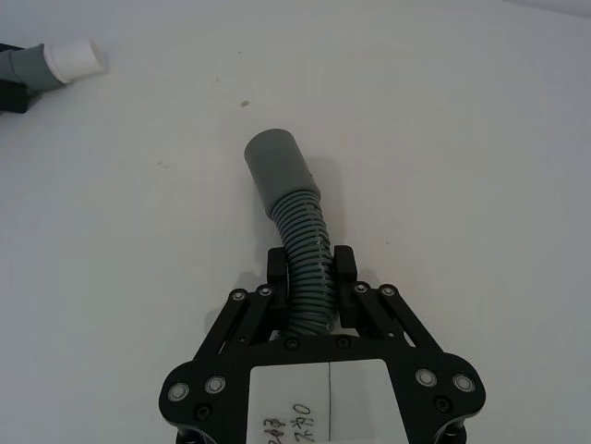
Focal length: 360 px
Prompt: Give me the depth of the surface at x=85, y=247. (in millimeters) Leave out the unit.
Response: 183

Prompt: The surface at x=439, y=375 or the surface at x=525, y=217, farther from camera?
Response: surface at x=525, y=217

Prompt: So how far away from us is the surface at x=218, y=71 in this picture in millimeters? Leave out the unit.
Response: 222

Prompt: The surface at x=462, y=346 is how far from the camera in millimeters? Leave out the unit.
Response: 147

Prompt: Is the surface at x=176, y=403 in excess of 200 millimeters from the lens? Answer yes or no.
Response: No

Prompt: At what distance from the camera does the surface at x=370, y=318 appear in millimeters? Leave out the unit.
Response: 138

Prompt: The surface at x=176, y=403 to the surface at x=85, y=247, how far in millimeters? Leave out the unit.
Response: 117

